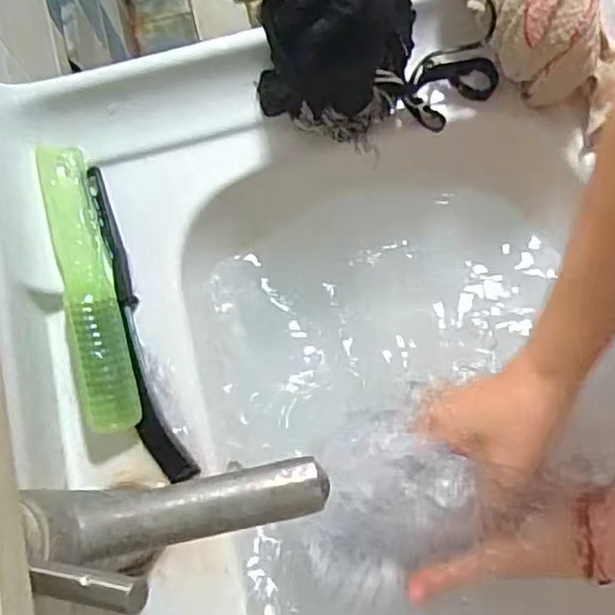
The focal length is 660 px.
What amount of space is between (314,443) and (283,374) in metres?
0.056

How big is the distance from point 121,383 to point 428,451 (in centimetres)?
19.9

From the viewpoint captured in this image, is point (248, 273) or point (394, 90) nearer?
point (394, 90)

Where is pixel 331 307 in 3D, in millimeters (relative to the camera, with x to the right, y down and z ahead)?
(18, 0, 501)

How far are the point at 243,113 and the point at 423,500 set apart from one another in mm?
294

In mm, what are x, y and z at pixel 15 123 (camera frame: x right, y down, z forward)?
(-201, -126, 453)

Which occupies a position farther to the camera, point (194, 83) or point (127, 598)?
point (194, 83)

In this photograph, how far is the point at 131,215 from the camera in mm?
468

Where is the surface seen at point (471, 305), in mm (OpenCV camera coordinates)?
(122, -2, 491)

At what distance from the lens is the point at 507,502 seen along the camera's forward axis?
0.383m

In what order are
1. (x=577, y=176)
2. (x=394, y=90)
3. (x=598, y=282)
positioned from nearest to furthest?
(x=598, y=282)
(x=394, y=90)
(x=577, y=176)

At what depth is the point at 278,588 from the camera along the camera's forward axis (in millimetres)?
408

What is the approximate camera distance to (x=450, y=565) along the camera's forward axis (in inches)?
15.53

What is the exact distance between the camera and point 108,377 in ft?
1.388

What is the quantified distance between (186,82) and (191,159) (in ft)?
0.178

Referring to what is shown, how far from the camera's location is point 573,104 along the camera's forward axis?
0.460 metres

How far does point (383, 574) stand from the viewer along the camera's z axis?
1.318 feet

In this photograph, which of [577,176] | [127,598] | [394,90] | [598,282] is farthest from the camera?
[577,176]

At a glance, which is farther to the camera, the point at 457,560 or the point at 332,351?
the point at 332,351

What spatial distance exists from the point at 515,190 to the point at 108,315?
1.010ft

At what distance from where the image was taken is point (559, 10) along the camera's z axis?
403 mm

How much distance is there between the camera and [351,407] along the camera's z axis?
1.534ft

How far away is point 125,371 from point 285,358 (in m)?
0.117
